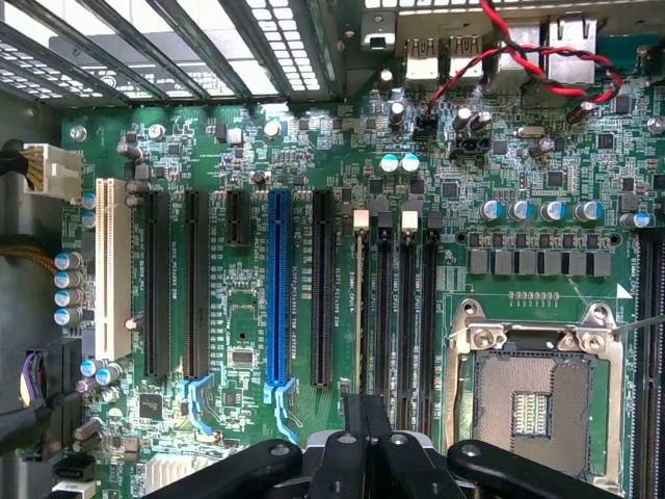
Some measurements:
Which is the closer of the two, pixel (74, 477) or pixel (439, 93)?
pixel (439, 93)
How far apart, point to point, are pixel (439, 93) and pixel (481, 370)?
12.2 cm
the depth at pixel (481, 370)?
18.6 cm
